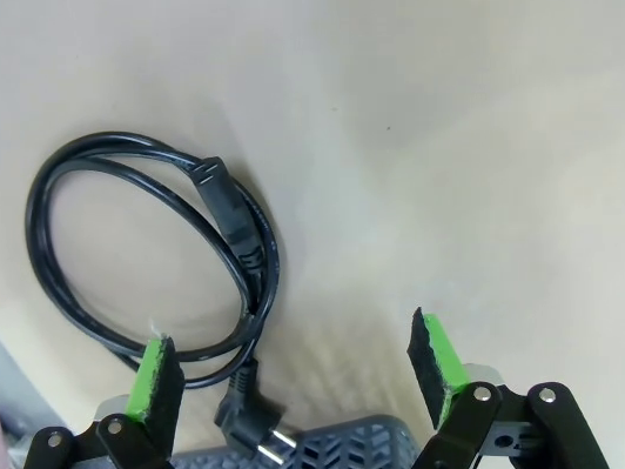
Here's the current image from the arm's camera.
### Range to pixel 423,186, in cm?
roughly 19.5cm

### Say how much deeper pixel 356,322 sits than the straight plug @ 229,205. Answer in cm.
roughly 4.5cm

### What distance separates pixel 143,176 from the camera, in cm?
roughly 18.9cm

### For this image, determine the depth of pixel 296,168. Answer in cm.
roughly 19.9cm

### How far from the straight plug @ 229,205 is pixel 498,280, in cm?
roughly 14.1cm

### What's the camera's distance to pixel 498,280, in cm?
roughly 20.9cm

